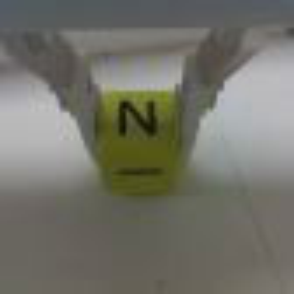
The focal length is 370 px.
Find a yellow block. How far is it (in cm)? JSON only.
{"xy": [138, 141], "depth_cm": 17.2}
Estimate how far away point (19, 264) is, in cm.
16.4
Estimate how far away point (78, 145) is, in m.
0.203
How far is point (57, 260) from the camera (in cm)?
16.5
